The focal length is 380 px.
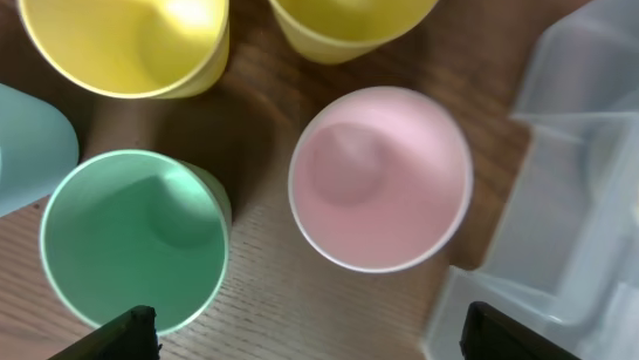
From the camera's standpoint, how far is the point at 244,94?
9.10 inches

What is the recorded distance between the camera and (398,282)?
0.829ft

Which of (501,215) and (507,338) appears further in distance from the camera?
(501,215)

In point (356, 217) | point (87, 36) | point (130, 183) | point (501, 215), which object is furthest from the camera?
point (501, 215)

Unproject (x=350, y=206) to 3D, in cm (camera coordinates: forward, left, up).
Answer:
(24.3, -1.9, -1.7)

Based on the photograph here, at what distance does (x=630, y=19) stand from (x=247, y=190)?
0.870ft

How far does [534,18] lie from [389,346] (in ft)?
0.763

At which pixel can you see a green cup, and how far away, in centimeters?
(136,236), 21.2 centimeters

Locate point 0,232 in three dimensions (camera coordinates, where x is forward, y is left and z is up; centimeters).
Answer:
(22.2, 19.6, -3.2)

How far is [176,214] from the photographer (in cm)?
23.1

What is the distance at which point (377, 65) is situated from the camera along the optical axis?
23.9 cm

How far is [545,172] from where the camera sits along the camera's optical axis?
256 mm

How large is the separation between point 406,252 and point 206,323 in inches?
5.78

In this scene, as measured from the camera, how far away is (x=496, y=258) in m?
0.258

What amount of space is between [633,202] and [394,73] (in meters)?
0.145

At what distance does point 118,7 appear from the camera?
188 millimetres

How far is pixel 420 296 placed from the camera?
0.255 meters

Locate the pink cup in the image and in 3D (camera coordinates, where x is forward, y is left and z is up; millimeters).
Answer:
(379,178), at (244, -38, 1)

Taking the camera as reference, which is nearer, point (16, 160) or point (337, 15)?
point (16, 160)
